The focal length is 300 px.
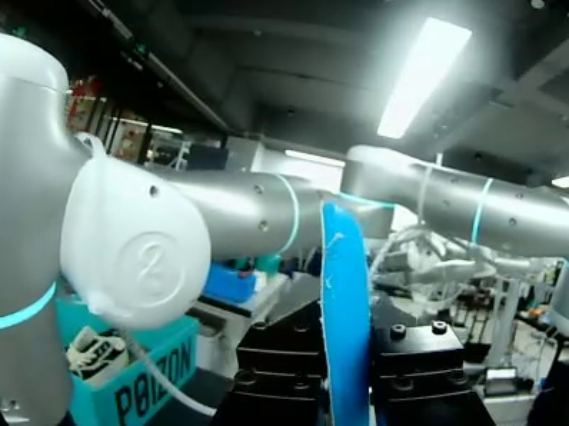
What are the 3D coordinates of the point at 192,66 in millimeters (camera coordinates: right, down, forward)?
(-1109, -1591, 3012)

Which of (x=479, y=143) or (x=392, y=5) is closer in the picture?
(x=392, y=5)

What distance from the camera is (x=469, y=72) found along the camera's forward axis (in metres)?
2.092

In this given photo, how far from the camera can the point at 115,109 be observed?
3477 mm

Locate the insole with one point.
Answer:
[343,340]

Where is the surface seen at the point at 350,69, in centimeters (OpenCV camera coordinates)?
(63.4, -146.6, 278.2)

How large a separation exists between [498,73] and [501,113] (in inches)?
25.67

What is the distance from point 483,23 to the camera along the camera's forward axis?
59.23 inches

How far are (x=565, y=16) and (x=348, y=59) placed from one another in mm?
2032

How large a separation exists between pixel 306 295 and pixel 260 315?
0.506m

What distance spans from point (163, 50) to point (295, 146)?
8.000 ft

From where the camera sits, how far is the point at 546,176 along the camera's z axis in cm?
318.8

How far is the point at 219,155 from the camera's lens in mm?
1894

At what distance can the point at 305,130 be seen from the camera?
446.8 centimetres

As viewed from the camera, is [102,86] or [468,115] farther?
[102,86]

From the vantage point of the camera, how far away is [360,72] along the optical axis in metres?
2.761

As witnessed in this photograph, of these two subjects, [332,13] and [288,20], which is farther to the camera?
[288,20]

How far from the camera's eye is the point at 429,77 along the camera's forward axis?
186.8 centimetres
